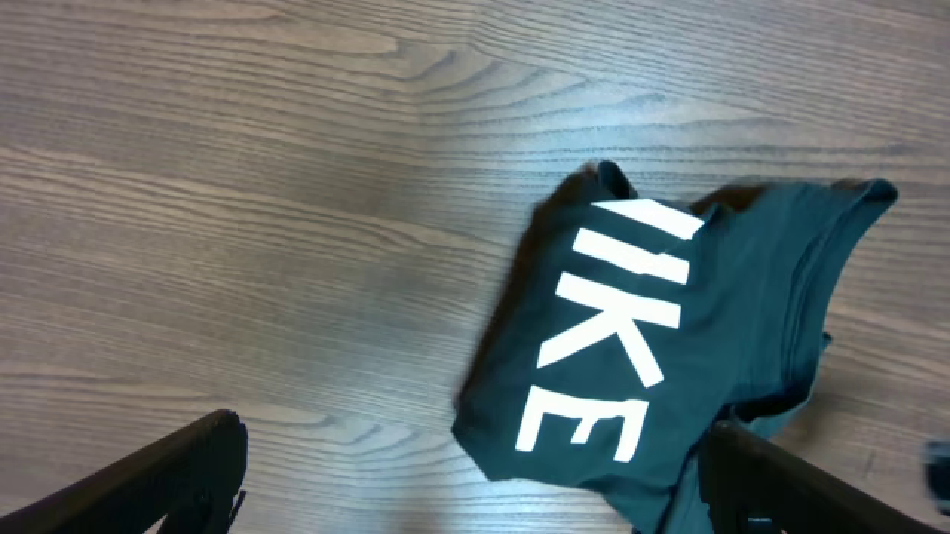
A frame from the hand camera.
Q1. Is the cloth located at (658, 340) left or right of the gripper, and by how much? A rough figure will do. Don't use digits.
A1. Right by one hundred eighteen millimetres.

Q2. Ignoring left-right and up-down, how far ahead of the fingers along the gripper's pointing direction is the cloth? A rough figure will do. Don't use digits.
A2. One hundred ninety millimetres.

